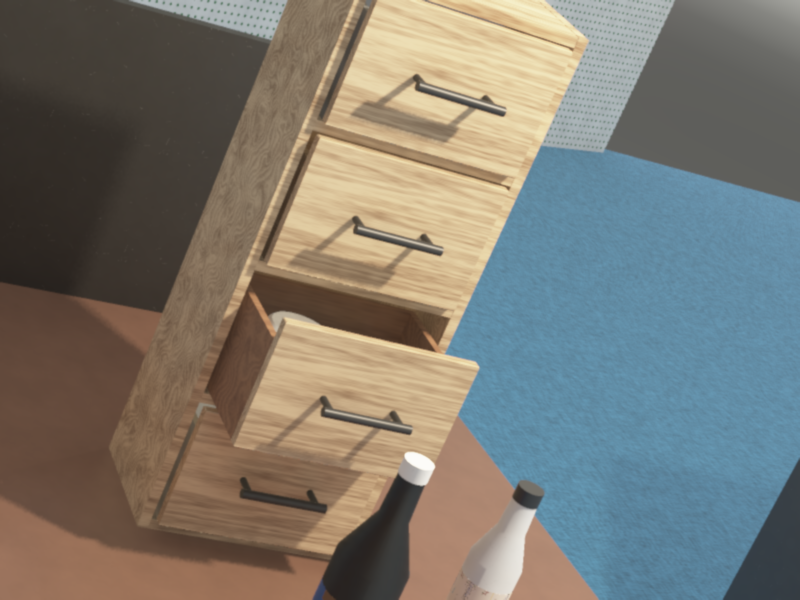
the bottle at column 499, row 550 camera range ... 2.06m
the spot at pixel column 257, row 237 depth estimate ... 2.01m
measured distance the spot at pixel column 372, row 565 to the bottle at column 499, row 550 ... 0.26m
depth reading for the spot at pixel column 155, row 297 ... 2.65m
